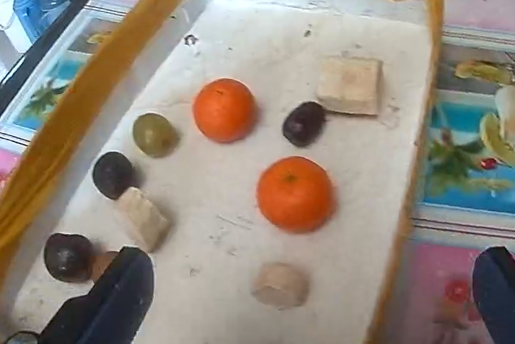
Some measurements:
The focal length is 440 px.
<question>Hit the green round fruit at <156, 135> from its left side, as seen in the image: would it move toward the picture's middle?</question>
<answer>yes</answer>
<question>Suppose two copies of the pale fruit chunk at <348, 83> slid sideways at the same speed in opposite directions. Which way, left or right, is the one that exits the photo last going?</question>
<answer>left</answer>
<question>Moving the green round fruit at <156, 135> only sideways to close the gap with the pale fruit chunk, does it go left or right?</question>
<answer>right</answer>
